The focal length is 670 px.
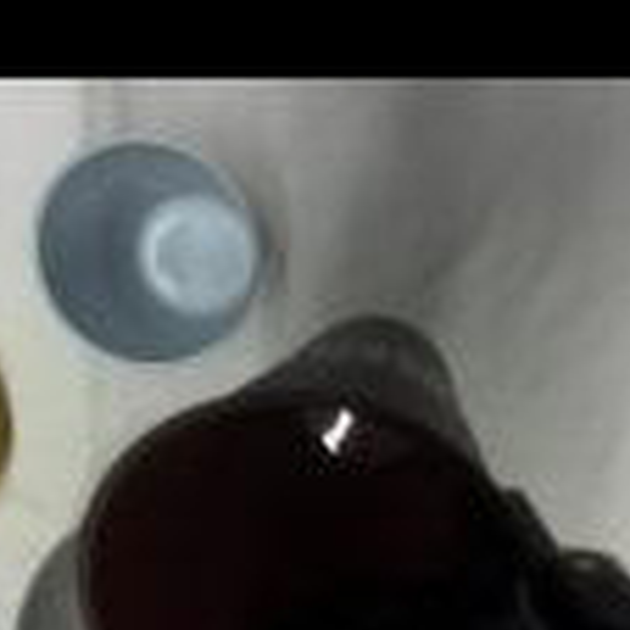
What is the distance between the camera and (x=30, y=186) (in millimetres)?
332

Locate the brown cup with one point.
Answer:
[287,554]

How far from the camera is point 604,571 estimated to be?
104mm

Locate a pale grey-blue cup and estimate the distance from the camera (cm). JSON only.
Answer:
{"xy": [153, 253], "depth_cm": 32.7}

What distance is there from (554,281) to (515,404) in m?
0.061

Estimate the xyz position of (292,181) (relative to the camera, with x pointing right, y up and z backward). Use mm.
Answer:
(-9, 59, -322)

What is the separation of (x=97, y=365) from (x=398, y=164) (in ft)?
0.557

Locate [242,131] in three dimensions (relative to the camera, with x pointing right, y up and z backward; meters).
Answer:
(-0.031, 0.079, -0.322)

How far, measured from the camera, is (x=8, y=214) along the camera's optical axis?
0.334 m

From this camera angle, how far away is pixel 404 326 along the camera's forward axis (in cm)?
31.1

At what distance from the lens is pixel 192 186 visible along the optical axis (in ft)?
1.020

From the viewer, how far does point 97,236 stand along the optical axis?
29.2 centimetres

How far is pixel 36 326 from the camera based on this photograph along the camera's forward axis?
13.26 inches

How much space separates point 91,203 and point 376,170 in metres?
0.121

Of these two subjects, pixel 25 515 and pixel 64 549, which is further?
pixel 25 515

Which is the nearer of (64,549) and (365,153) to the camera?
(64,549)

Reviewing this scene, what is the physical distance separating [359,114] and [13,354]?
0.196 meters

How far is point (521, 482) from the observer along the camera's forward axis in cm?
32.4

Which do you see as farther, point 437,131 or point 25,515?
point 25,515
